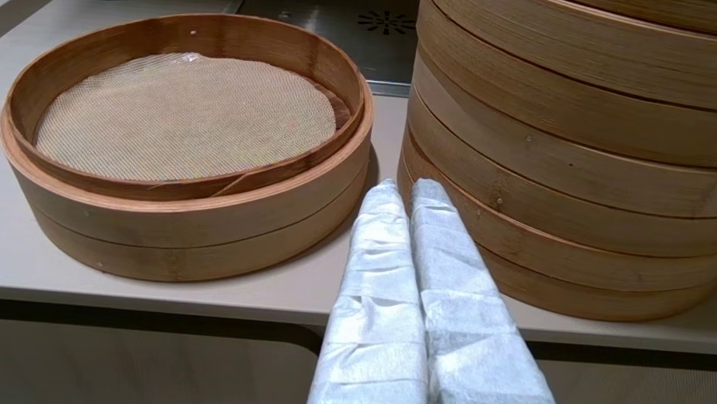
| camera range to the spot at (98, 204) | 28.5 centimetres |
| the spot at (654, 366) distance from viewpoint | 33.1 centimetres |
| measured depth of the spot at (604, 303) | 31.1 centimetres |
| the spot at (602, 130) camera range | 24.3 centimetres |
